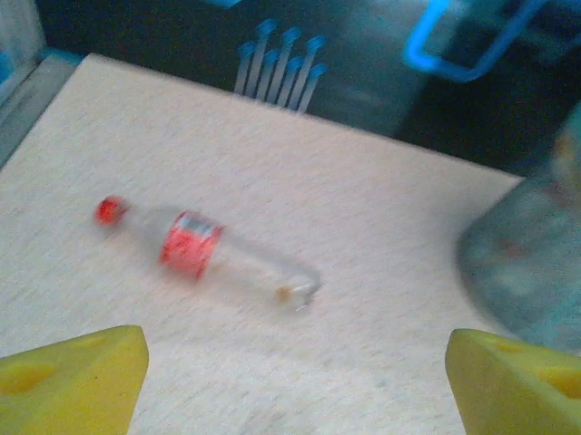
Query: Ignoring the half of the frame that the red cap seen at [110, 212] is missing from, which half remains to look at, right or left?
Result: Left
Query: In a horizontally flipped, selfie-style version of this photo, is the red cap seen at [110, 212] on the right or left?
Result: Right
Query: Would the right arm have the shorter reach to the red label seen at [192, 239], if arms stood at the photo's left and right edges?
Result: No
Query: Turning the image 90 degrees counterclockwise, in which half would the red label seen at [192, 239] land, top or bottom?
Result: Bottom
